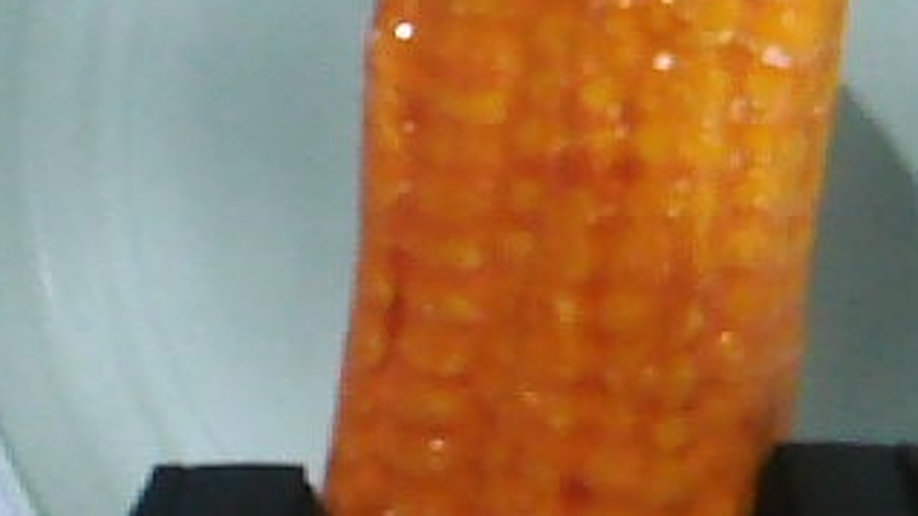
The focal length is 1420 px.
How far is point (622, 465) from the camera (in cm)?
10.4
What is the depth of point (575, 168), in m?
0.10
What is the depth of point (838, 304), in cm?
19.9
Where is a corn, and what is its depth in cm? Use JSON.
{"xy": [607, 56], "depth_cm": 10.3}
